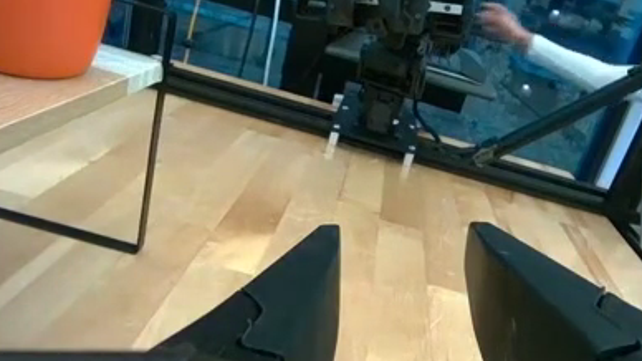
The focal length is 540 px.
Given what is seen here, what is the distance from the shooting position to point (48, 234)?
1.361 feet

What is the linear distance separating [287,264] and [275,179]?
20.55 inches

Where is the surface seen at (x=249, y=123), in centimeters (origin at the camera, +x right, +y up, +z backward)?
(-9.9, 8.0, -75.4)

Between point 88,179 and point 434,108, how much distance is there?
2.541 ft

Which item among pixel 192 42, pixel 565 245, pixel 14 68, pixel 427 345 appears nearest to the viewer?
pixel 14 68

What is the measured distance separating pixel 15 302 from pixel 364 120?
0.50m

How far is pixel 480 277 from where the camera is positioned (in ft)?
0.30

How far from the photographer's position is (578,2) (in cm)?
343.7

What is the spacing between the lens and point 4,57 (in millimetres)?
263

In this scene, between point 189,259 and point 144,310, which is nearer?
point 144,310

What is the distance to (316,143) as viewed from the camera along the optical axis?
743mm

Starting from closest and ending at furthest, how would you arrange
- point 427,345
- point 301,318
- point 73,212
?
point 301,318
point 427,345
point 73,212

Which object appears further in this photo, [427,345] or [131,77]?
[427,345]

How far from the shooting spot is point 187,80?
0.82 m

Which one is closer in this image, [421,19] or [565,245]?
[421,19]

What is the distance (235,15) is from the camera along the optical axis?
1259mm

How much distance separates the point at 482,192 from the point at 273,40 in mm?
607

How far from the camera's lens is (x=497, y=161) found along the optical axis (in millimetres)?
809

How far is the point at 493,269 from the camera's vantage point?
0.281 ft

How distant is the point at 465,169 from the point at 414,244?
0.887ft

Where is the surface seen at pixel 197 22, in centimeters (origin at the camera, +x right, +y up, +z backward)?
(-31.0, 40.1, -136.1)

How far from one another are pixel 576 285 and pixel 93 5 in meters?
0.27

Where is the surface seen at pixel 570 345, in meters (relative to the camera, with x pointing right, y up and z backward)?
(0.030, -0.020, -0.062)
